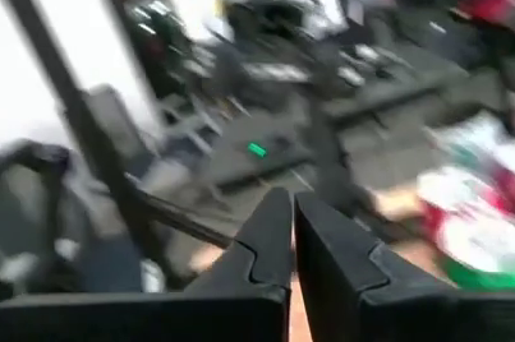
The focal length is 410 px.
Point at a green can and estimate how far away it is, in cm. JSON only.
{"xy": [492, 255], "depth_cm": 25.2}
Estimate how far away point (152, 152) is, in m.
3.390
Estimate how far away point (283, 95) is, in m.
0.445
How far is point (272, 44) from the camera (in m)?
0.446
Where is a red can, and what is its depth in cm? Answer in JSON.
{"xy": [455, 195], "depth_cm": 32.1}
